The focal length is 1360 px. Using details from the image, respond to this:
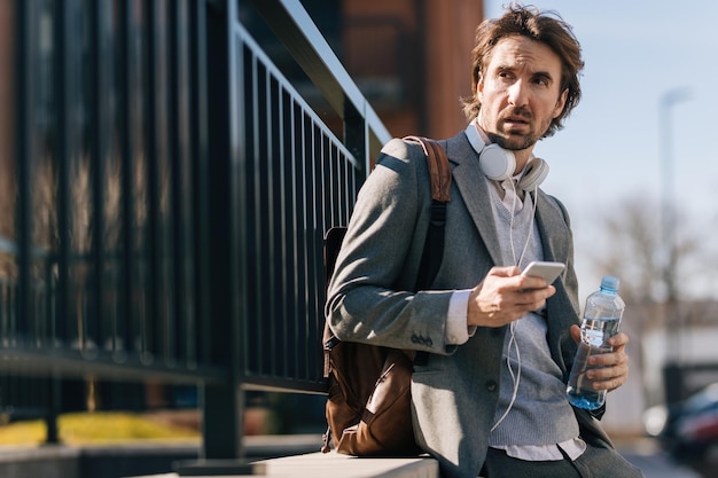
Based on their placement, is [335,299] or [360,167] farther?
[360,167]

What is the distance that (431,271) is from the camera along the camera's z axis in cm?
333

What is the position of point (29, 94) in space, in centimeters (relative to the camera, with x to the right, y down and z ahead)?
(-42, -18, 172)

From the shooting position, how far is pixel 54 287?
1931mm

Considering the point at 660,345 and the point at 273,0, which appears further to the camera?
the point at 660,345

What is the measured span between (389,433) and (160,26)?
1.30m

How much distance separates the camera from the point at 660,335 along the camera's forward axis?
53.6 meters

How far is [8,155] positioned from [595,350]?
6.80 feet

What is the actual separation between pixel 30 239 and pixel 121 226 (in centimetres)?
35

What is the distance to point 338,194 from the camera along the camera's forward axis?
4430mm

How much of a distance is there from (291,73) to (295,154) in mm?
20212

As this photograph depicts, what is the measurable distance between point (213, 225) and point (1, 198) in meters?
4.55

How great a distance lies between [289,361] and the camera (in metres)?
3.68

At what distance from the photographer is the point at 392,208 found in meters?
3.24

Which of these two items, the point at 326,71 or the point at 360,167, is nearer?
the point at 326,71

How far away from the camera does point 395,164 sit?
131 inches

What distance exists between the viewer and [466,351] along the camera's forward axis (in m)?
3.23

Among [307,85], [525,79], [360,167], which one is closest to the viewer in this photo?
[525,79]

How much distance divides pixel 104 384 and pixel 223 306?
16.7 ft

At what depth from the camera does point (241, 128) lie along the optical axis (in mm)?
2650

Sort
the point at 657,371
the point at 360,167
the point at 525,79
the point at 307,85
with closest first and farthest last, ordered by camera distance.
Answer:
the point at 525,79
the point at 360,167
the point at 307,85
the point at 657,371

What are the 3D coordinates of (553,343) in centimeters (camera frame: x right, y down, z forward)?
(51, 28, 358)

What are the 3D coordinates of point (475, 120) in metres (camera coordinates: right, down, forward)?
(0.31, -0.32, 3.67)
